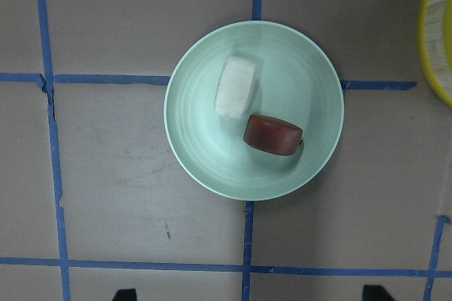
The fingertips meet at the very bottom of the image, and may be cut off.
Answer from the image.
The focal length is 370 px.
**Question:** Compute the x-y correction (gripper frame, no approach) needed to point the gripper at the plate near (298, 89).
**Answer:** right 0.077 m / up 0.115 m

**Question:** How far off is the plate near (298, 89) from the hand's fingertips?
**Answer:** 0.309 m

